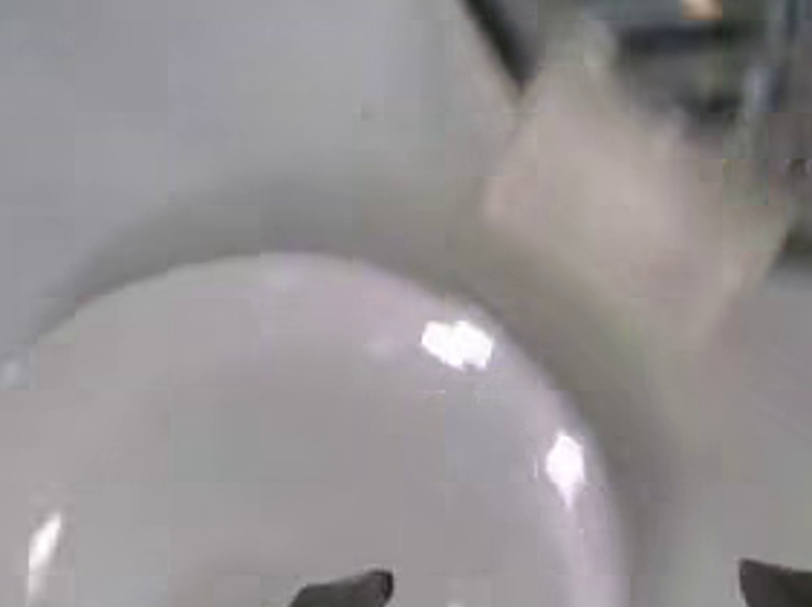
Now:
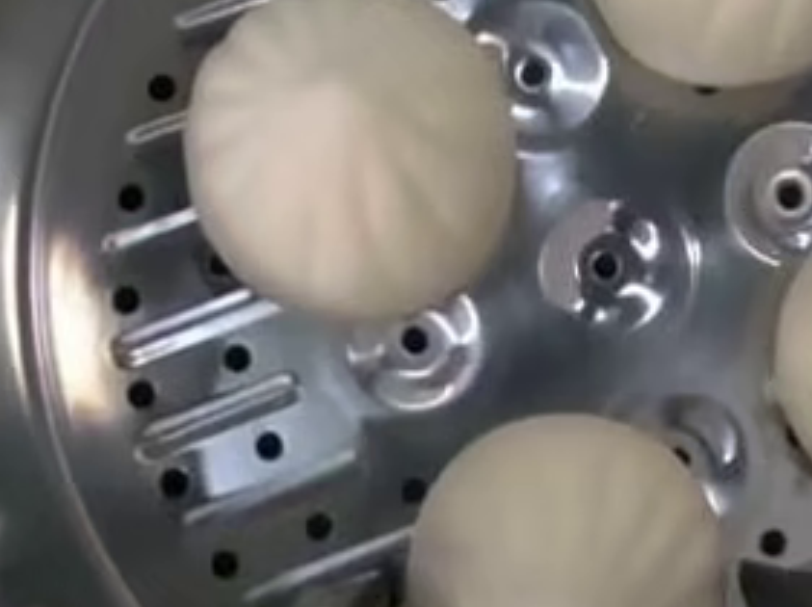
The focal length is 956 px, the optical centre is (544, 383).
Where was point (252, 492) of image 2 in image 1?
out of view
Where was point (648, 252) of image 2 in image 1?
out of view
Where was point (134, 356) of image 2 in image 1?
out of view
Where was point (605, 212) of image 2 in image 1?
out of view
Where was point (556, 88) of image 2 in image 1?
out of view
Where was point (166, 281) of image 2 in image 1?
out of view
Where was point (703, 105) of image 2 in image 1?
out of view
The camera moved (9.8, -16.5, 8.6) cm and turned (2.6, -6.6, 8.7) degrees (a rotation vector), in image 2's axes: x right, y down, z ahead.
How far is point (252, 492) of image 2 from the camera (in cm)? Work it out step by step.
Same point in image 1: out of view, so can't triangulate
Depth ≈ 23.5 cm
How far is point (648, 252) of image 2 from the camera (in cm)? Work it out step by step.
Same point in image 1: out of view, so can't triangulate
Depth ≈ 24.1 cm
